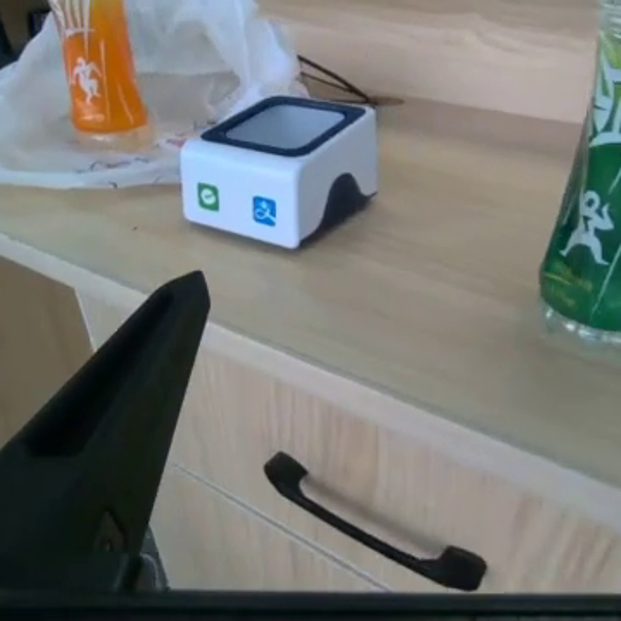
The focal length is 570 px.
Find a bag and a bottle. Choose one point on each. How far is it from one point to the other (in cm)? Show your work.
Bag: pixel (214, 59), depth ≈ 63.6 cm
Bottle: pixel (111, 123), depth ≈ 52.3 cm
Offset in the image plane ≈ 12.3 cm
Depth offset = 63.6 - 52.3 = 11.3 cm
Distance = √(offset in the image plane² + depth offset²) = √(12.3² + 11.3²) = 16.7 cm
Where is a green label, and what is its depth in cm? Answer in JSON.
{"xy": [207, 190], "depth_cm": 37.8}
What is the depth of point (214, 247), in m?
0.376
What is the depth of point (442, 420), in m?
0.250
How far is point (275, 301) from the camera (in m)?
0.324
